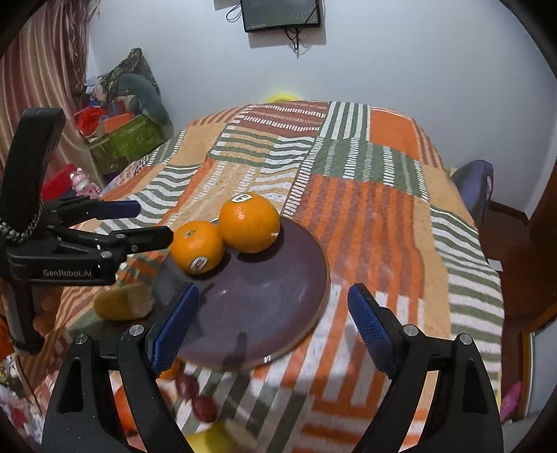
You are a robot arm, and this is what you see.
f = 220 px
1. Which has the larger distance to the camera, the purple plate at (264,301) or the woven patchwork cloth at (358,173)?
The woven patchwork cloth is the more distant one.
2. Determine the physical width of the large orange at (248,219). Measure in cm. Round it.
roughly 6cm
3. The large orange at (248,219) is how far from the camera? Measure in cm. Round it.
That's 21cm.
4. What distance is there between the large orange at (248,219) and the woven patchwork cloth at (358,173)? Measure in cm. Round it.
Estimated: 20cm.
